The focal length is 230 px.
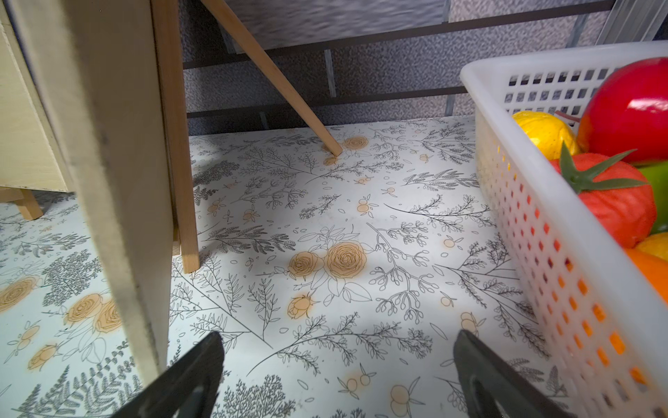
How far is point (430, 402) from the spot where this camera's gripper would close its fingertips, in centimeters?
9.0

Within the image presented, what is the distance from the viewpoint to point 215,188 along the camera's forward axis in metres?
0.335

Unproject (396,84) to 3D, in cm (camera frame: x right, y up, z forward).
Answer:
(10.5, 20.8, 41.3)

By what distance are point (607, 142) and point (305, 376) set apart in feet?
0.796

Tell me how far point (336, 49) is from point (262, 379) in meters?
0.431

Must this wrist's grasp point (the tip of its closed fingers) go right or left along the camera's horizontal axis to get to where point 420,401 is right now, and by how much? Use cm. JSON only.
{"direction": "right", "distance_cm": 4.9}

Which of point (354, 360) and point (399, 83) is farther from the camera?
point (399, 83)

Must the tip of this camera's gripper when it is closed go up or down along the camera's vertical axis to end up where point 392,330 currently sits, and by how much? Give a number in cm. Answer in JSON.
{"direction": "down", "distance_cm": 3.1}

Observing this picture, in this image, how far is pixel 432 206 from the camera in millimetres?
250

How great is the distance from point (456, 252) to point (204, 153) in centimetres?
42.3

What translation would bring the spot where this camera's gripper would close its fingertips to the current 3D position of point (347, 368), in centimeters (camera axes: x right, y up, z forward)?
(0.6, -4.8, 6.3)

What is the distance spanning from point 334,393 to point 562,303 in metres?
0.138

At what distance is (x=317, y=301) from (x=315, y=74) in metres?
0.374

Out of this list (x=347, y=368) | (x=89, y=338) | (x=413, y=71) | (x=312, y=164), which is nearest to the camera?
(x=347, y=368)

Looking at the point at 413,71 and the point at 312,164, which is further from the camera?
the point at 413,71

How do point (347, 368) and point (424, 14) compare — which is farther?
point (424, 14)

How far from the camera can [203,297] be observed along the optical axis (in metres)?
0.213

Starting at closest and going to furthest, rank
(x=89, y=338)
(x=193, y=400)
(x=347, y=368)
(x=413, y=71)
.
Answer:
(x=193, y=400) < (x=347, y=368) < (x=89, y=338) < (x=413, y=71)

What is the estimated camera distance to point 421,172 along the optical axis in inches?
11.47

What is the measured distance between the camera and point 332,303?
0.628 ft

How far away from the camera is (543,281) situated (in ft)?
0.455

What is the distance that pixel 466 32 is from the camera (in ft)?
1.169

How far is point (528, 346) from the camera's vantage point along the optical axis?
15.1 centimetres

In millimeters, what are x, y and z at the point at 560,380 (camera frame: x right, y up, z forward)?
(131, -93, 137)

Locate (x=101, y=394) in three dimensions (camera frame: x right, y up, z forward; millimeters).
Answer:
(-172, -124, 169)

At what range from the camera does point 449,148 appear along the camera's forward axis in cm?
31.8

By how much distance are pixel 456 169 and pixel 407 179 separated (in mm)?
60
